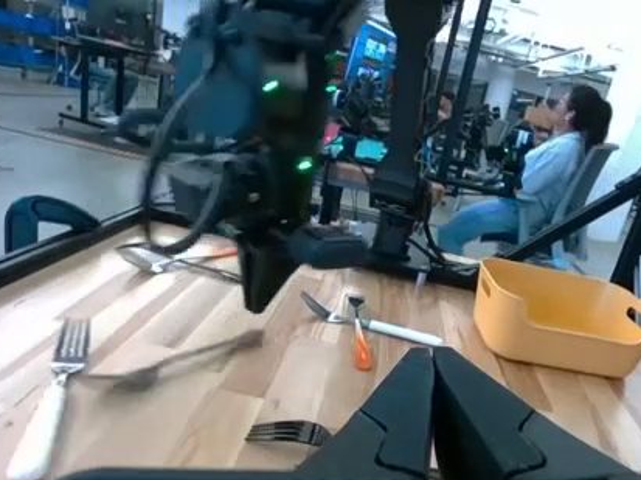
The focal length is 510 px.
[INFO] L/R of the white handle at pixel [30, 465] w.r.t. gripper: left
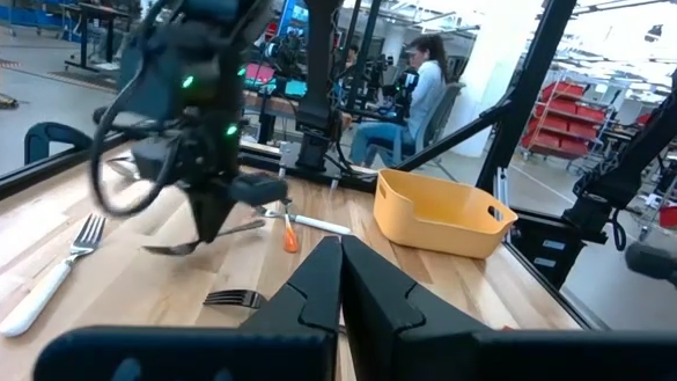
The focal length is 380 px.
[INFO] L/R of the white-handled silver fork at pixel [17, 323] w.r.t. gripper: left
